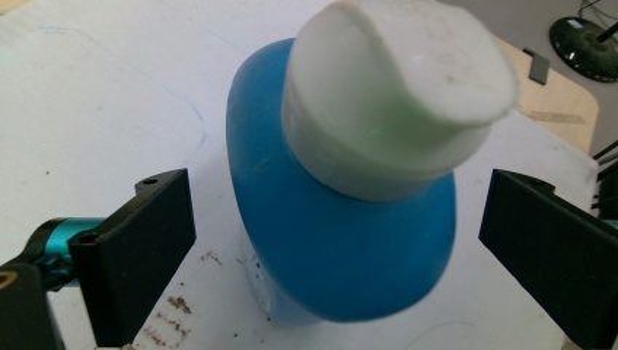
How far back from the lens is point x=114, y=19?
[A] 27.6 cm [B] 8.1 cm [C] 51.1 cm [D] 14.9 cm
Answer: A
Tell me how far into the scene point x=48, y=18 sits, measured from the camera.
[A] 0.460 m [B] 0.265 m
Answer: B
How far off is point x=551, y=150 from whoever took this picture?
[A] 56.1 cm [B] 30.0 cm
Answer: B
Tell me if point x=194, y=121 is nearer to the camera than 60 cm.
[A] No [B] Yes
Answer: B
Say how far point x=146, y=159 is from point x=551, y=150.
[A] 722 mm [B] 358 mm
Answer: B
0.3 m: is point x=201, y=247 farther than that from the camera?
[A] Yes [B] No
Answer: B
